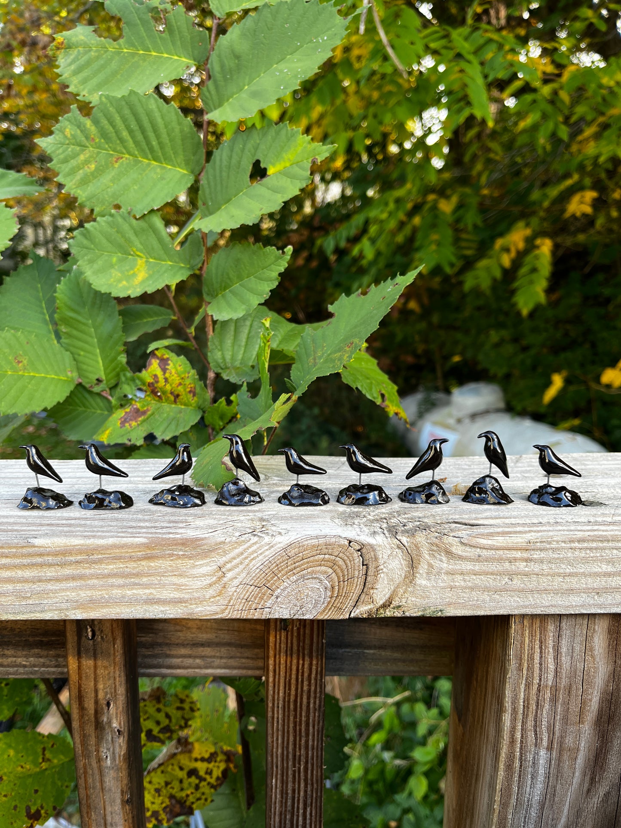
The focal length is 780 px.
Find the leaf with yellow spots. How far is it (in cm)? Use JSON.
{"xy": [133, 255], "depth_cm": 56.4}
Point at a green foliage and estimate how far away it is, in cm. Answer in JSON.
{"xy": [125, 152], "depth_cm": 55.7}
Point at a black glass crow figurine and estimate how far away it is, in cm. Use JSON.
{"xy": [237, 484], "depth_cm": 50.5}
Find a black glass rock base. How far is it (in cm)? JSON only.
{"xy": [179, 498], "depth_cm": 49.9}
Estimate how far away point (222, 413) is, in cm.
58.1
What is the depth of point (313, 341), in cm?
48.4
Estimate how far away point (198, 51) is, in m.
0.57
